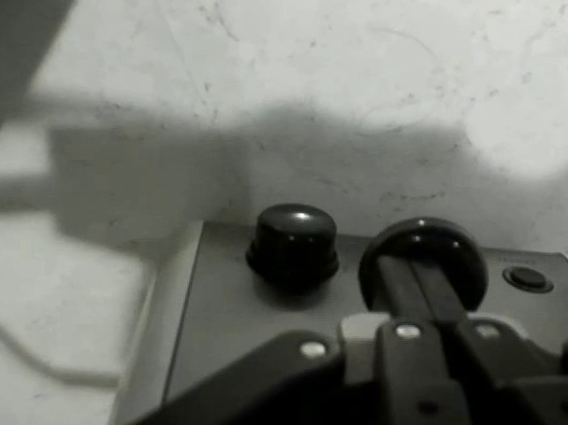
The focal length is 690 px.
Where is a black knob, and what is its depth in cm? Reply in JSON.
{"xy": [291, 249], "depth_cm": 20.6}
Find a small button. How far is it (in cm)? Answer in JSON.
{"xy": [526, 279], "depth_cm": 22.3}
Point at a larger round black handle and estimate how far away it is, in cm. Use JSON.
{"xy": [429, 234], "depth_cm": 17.0}
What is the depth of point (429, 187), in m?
0.261
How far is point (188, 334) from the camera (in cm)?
18.3
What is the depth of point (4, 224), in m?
0.268
